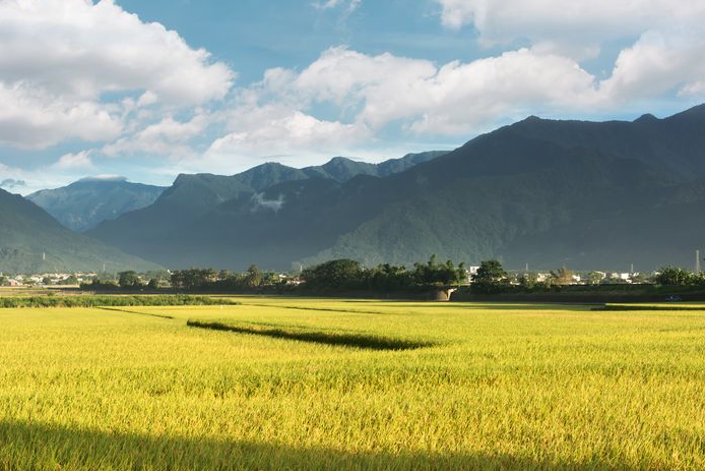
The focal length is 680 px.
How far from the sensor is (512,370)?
13951 millimetres

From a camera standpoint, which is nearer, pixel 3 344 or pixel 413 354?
pixel 413 354

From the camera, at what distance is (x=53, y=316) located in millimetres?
54464

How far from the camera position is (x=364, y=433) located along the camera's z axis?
303 inches

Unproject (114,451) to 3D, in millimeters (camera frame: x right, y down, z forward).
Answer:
(-2223, 2011, 6298)

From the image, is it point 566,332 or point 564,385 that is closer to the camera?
point 564,385

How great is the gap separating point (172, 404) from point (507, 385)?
6142 millimetres

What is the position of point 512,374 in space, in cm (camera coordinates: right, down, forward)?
(319, 278, 1350)

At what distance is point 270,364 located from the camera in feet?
50.2

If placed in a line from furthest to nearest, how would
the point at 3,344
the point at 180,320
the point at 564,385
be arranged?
the point at 180,320 > the point at 3,344 > the point at 564,385

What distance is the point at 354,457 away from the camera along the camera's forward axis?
6.48m

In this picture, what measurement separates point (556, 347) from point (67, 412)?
14626mm

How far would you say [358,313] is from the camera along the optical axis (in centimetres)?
5499

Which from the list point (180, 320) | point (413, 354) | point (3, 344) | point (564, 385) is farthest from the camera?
point (180, 320)

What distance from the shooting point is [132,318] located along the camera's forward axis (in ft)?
166

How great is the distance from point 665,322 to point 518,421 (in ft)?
99.1

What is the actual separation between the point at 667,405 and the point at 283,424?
5918 millimetres

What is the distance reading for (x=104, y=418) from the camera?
27.6 feet

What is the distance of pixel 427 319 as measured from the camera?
41735 mm

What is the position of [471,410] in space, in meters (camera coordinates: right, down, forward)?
(1.64, 2.40, 9.29)

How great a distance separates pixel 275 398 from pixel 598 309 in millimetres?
60022

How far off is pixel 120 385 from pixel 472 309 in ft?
191

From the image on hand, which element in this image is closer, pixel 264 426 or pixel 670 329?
pixel 264 426
